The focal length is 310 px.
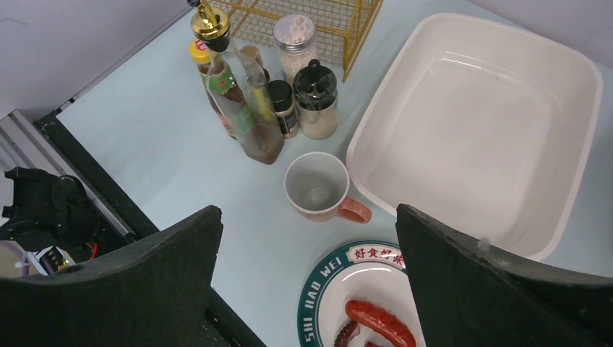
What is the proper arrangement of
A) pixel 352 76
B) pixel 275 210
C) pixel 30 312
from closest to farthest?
1. pixel 30 312
2. pixel 275 210
3. pixel 352 76

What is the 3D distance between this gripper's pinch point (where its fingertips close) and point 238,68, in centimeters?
23.4

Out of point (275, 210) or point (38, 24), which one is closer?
point (275, 210)

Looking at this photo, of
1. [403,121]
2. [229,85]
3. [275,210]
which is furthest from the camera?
[403,121]

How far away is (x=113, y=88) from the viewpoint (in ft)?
1.949

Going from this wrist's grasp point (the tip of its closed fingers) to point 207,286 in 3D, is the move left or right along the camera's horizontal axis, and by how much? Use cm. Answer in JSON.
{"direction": "left", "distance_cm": 4.2}

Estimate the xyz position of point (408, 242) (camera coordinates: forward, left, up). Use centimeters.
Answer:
(13.2, -4.2, -2.9)

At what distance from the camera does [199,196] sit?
496mm

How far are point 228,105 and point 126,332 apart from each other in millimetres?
315

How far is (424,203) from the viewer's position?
0.463m

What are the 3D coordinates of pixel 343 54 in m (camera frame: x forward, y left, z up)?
(0.499, -0.056, 0.193)

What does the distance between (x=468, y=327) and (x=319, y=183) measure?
0.380m

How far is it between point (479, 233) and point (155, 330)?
0.457 metres

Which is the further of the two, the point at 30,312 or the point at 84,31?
the point at 84,31

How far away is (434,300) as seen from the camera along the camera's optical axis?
0.344ft

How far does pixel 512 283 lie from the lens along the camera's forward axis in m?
0.064

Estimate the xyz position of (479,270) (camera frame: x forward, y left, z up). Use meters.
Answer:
(0.077, -0.043, -0.024)

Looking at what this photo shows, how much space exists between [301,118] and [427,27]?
0.255 meters

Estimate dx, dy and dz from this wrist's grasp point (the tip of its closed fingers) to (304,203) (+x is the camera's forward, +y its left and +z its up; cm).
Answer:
(31.7, 0.6, -2.6)

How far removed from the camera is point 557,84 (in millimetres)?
483

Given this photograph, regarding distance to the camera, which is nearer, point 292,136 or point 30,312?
point 30,312

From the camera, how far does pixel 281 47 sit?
42.0 cm

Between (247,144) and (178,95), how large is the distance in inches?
8.79

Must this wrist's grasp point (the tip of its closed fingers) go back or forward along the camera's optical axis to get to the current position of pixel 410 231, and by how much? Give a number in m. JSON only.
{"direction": "back", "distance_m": 0.021}

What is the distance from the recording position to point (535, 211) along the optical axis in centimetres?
42.1

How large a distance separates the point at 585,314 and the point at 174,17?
843 millimetres

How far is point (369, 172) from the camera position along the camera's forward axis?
0.488 metres
